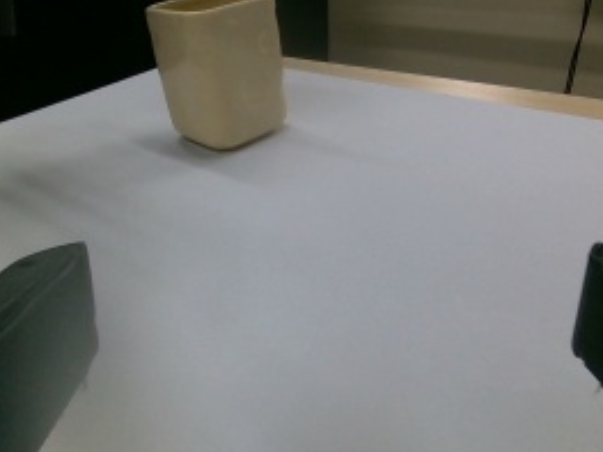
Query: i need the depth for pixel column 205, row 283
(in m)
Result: 0.269 metres
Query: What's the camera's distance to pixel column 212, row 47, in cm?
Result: 36.0 centimetres
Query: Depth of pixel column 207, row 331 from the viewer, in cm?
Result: 23.8 centimetres
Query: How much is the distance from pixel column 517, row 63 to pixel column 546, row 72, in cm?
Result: 8.7 centimetres
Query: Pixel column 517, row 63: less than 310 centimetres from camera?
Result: Yes
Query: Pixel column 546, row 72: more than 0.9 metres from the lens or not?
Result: Yes
